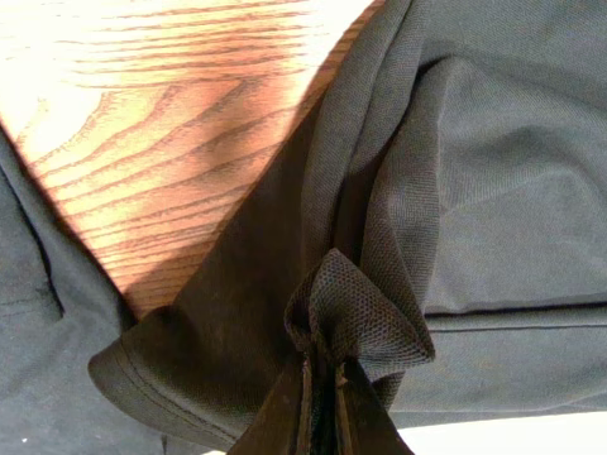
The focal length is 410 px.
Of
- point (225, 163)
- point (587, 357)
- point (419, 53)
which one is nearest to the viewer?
point (419, 53)

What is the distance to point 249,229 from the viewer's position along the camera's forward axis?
21.2 centimetres

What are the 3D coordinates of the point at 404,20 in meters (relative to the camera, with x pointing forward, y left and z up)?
(0.171, -0.043, 0.087)

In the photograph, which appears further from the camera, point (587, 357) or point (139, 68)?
point (587, 357)

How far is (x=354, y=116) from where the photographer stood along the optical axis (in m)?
0.176

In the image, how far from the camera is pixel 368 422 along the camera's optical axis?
62 millimetres

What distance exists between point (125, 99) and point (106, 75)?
1.2cm

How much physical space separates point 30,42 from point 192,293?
5.42 inches

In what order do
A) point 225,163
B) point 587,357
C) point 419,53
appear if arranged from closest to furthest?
1. point 419,53
2. point 225,163
3. point 587,357

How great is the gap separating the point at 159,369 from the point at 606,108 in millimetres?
249

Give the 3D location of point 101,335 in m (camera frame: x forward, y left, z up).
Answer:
(0.243, 0.116, -0.063)

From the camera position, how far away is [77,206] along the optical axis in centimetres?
21.7

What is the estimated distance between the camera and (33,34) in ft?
0.603

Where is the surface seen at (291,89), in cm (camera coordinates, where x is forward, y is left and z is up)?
(18.9, 0.5, 6.3)

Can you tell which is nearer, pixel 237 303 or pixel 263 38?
pixel 263 38

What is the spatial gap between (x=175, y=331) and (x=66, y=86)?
0.128m

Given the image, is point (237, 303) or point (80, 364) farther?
point (80, 364)

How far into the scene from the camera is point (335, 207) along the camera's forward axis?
0.614 ft

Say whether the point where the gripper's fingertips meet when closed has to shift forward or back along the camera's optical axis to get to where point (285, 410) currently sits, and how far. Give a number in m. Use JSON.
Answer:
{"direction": "back", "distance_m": 0.029}

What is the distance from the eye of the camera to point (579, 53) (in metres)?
0.178

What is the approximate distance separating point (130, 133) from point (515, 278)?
0.215 metres

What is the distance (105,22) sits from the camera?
0.592 ft

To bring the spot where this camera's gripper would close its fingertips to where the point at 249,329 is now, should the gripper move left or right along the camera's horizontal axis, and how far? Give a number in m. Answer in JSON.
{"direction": "left", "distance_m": 0.031}

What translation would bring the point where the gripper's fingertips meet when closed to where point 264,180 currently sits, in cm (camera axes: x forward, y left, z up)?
(11.0, 2.3, 5.7)

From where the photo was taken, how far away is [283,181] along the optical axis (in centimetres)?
20.2

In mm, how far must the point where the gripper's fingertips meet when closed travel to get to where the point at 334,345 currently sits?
8

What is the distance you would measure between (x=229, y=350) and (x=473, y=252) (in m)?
0.138
